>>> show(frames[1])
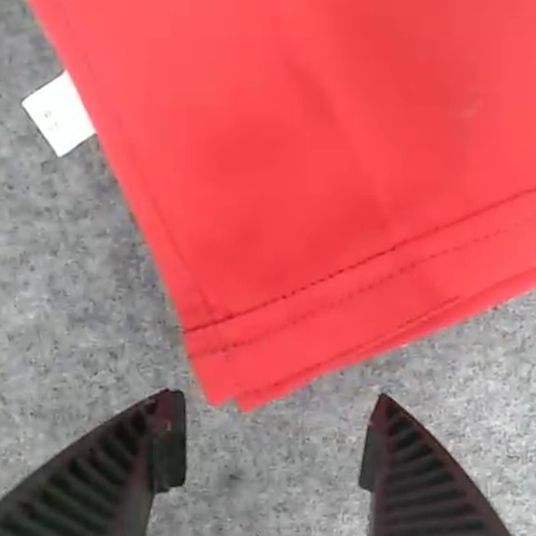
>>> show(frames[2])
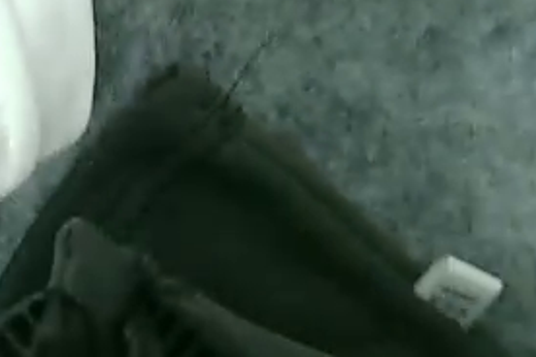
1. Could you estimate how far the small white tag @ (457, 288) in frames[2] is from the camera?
about 199mm
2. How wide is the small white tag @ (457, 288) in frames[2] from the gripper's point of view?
about 17mm
